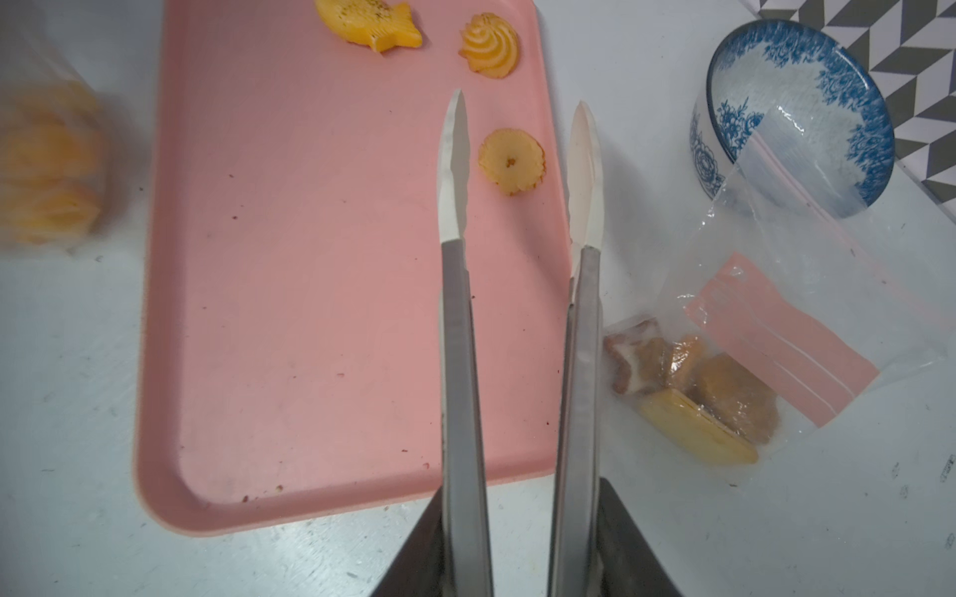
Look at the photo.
[request] Should someone behind the camera, looking the same way, grab the pink strip with their right or left hand to avoid reaching across their body?
[reply] right
[request] Would a rightward sideways sweep of the gripper, in the camera's view, be the direction that could clip the pink strip?
[reply] yes
[request] Pulling the blue-and-white ceramic bowl at column 806, row 103 toward the side edge of the photo it's farthest from: right or left?
[reply] left
